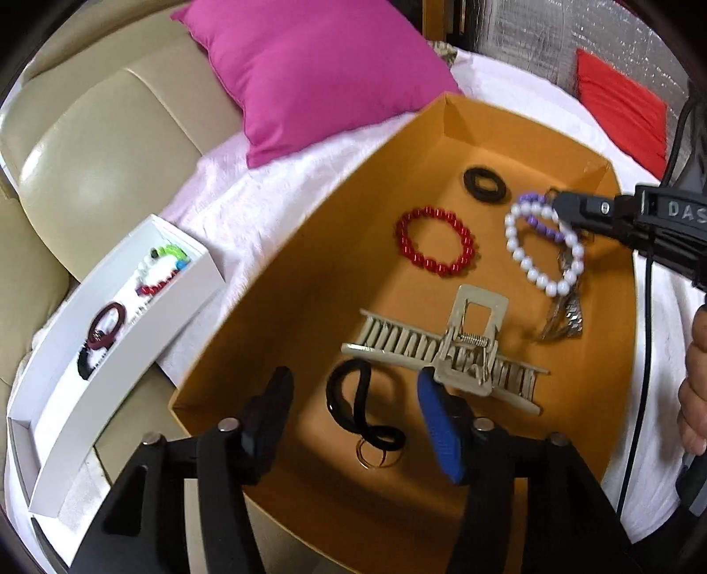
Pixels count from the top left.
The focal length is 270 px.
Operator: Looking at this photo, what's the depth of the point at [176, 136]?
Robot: 24.3 centimeters
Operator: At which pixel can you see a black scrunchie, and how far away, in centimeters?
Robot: [484, 183], 21.8 centimeters
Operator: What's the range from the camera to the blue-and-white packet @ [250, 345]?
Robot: Not found
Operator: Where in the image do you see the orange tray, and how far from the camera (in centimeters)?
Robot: [283, 309], 15.7 centimeters
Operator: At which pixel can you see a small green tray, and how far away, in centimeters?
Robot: Not in the image
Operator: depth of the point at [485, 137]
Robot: 23.8 centimeters
